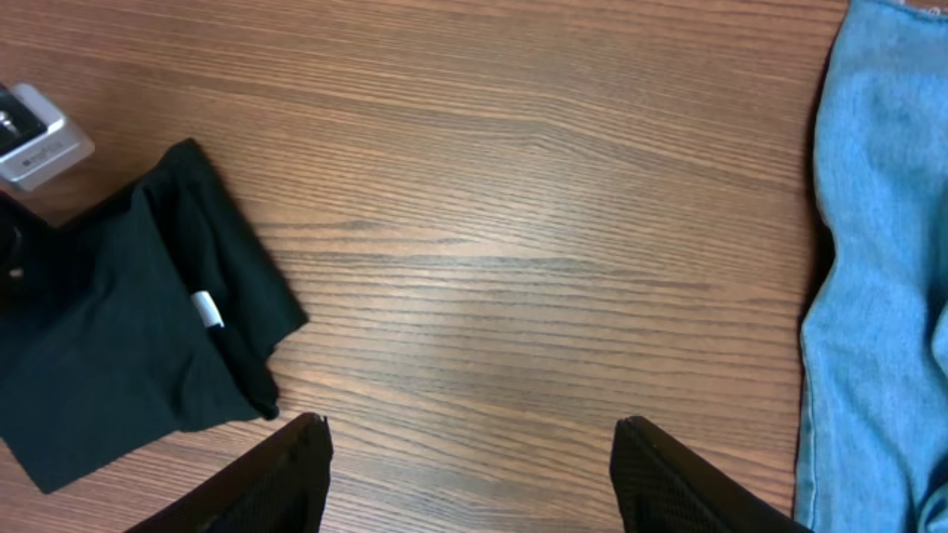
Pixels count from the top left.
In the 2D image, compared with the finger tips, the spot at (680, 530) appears lower.
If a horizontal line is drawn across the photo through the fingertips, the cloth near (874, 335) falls above it.
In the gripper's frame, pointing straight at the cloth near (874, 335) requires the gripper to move down.
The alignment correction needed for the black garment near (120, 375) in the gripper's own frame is 26.1 centimetres left and 15.1 centimetres down.
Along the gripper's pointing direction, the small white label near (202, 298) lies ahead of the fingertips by 23.4 centimetres.
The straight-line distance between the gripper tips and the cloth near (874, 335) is 38.3 centimetres.
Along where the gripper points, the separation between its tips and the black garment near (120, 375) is 21.4 centimetres.
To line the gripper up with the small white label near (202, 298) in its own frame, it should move 19.7 centimetres left and 9.6 centimetres down.
